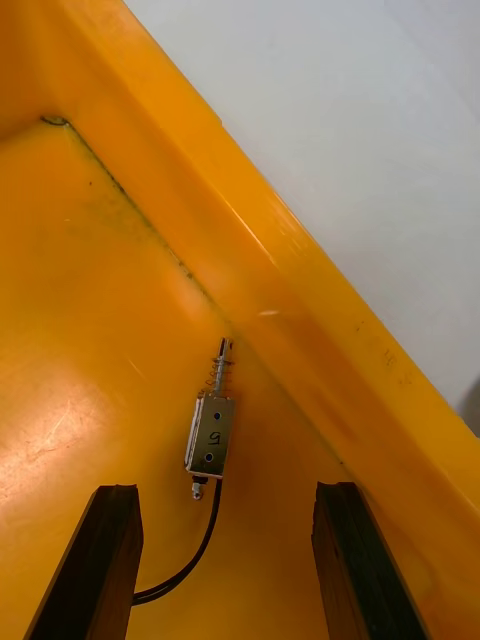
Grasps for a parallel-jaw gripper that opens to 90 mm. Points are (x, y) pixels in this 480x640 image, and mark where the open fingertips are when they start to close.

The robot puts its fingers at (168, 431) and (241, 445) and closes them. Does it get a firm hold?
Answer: Yes

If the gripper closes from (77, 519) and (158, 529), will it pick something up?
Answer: No

